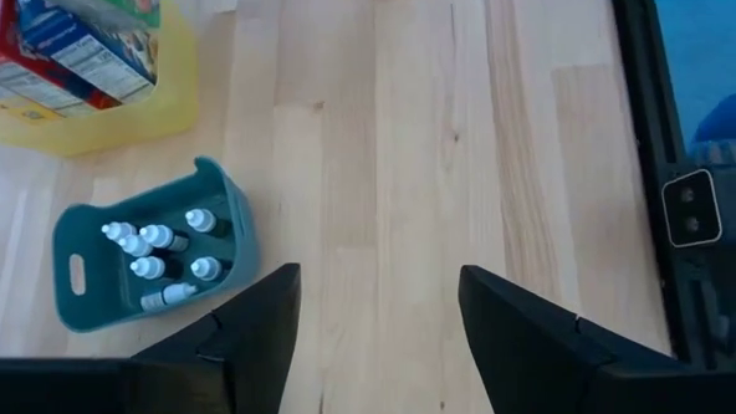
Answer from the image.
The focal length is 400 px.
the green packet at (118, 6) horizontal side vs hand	Left
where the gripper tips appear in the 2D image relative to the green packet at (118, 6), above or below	Below
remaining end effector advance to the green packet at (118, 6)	25 cm
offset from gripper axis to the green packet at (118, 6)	Left: 19 cm and up: 10 cm
